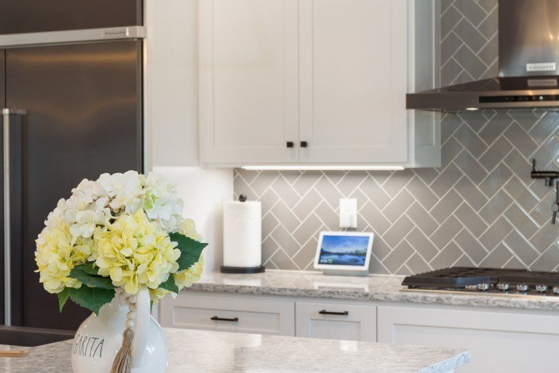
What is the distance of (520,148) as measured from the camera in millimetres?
4210

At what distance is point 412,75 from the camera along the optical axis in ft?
13.4

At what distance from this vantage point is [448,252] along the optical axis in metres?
4.34

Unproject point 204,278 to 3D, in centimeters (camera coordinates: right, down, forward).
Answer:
(-29, 35, 428)

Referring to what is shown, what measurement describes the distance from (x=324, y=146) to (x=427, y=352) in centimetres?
175

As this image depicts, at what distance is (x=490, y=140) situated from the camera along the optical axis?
4.26 meters

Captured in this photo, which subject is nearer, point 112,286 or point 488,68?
point 112,286

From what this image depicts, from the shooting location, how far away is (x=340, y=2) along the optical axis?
13.7ft

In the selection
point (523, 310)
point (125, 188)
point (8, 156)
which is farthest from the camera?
point (8, 156)

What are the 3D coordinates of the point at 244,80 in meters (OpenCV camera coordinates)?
(-0.14, -0.41, 4.35)

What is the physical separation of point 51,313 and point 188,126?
0.89m

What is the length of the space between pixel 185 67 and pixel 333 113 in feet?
2.04

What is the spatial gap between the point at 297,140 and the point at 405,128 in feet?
1.44

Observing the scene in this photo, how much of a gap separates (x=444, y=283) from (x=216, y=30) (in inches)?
53.9

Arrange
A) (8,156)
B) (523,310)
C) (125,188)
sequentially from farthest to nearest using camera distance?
(8,156) → (523,310) → (125,188)

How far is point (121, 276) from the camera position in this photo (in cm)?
189

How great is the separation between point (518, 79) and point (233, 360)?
1.88 meters

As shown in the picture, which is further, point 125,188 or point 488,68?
point 488,68

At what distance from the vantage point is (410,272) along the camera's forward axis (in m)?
4.41

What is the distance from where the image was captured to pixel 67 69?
4.24m

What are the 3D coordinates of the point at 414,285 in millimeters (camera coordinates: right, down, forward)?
(468, 344, 3889)

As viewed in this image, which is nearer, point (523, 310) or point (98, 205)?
point (98, 205)

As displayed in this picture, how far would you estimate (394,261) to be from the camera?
4443 millimetres
